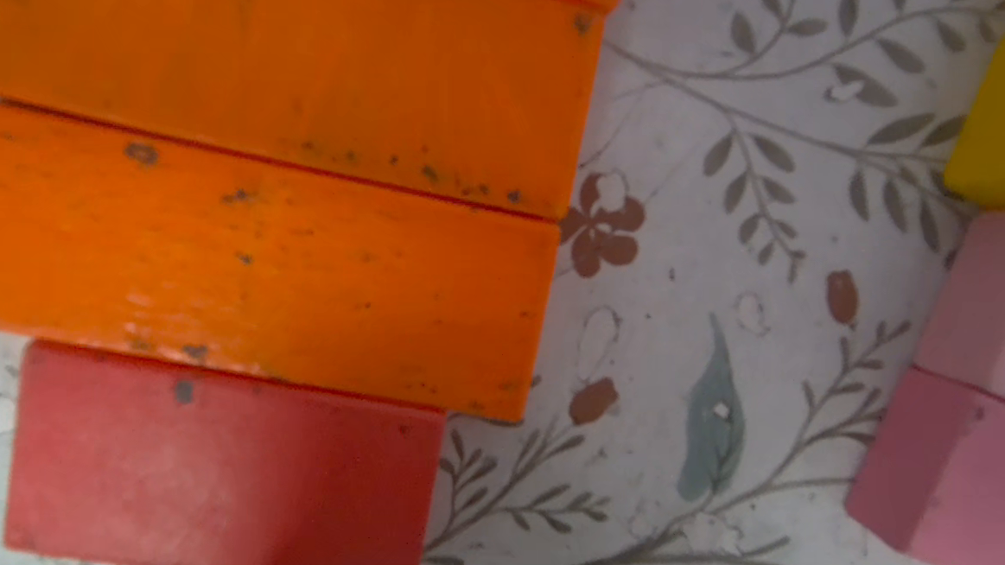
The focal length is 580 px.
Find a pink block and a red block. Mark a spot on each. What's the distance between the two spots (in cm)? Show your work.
Pink block: pixel (985, 491), depth ≈ 9.7 cm
Red block: pixel (179, 469), depth ≈ 8.6 cm
Offset across the image ≈ 13.0 cm
Depth offset = 9.7 - 8.6 = 1.1 cm
Distance = √(offset across the image² + depth offset²) = √(13.0² + 1.1²) = 13.0 cm
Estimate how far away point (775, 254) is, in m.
0.105
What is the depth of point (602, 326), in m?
0.104
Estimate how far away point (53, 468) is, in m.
0.084
